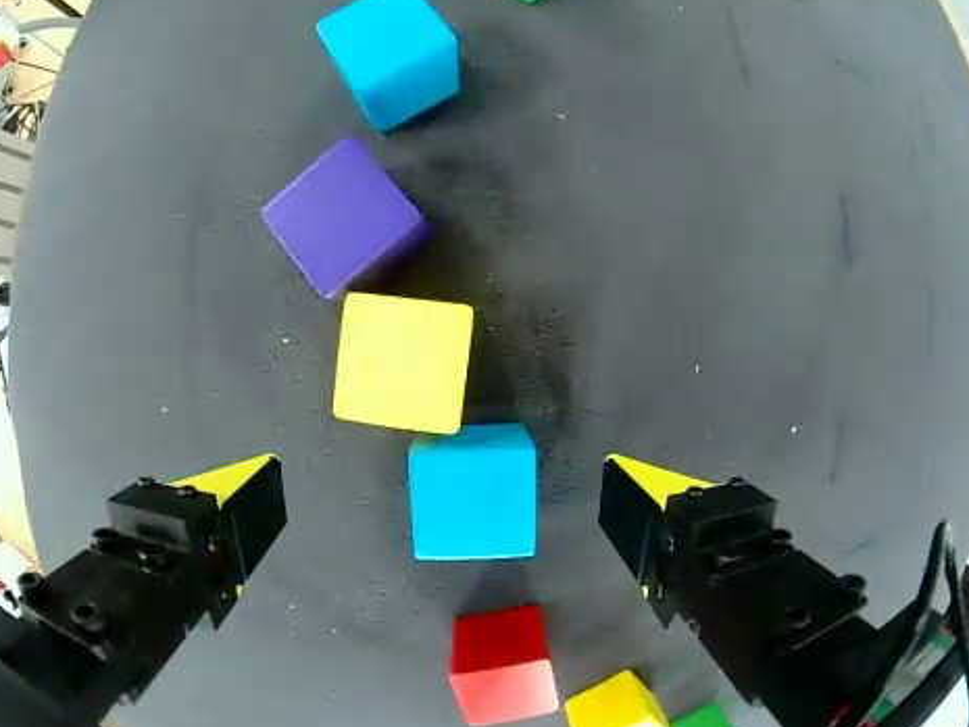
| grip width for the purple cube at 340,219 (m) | 0.029 |
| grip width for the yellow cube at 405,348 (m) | 0.029 |
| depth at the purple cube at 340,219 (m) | 0.097 |
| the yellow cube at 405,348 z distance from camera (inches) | 3.7 |
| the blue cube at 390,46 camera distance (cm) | 9.8 |
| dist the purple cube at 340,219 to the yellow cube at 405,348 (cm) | 3.3 |
